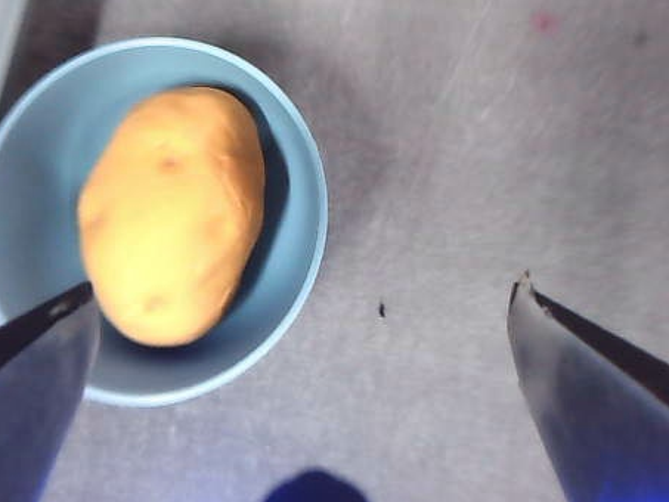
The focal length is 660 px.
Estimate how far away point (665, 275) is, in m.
0.253
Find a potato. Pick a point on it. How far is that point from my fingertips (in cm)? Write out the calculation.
Where the fingertips would meet: at (303, 300), depth ≈ 13.4 cm
Potato: at (169, 211), depth ≈ 21.9 cm
Ahead = object depth - fingertip depth = 21.9 - 13.4 = 8.5 cm
Right of the fingertips ≈ -4.4 cm
Down from the fingertips ≈ -1.3 cm
Total distance = sqrt(ahead^2 + right^2 + down^2) = sqrt(8.5^2 + (-4.4)^2 + (-1.3)^2) = 9.7 cm
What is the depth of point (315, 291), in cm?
26.7
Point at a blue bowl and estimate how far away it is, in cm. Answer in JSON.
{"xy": [45, 151], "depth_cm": 25.1}
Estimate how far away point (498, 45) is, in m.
0.274
